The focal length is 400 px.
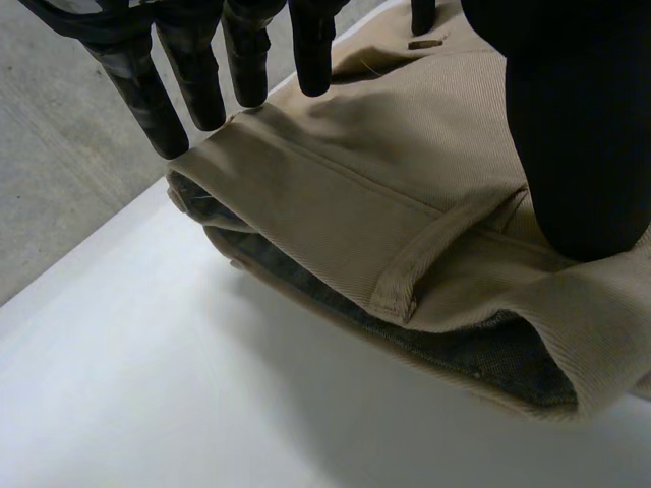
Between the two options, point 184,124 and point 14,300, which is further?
point 184,124

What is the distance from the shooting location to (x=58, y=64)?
499mm

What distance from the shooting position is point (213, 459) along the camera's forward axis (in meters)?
0.259

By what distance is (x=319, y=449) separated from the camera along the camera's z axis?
0.792ft

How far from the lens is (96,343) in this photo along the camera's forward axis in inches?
14.96

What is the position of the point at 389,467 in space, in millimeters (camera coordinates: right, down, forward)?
(35, 123, 222)

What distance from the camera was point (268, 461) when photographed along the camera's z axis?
0.247m

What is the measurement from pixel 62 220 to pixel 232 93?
12.27 inches

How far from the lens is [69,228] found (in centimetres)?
53.1

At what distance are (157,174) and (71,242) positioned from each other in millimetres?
148

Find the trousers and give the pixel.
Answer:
(346, 203)

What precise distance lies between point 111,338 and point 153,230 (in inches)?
6.36

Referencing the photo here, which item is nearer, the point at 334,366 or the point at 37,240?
the point at 334,366

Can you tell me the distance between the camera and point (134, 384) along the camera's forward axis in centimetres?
32.8

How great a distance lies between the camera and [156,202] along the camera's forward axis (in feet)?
1.797

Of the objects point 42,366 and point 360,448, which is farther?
point 42,366

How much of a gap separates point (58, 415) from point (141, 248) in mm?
202

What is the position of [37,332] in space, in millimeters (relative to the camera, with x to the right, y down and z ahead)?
(-309, 92, 423)
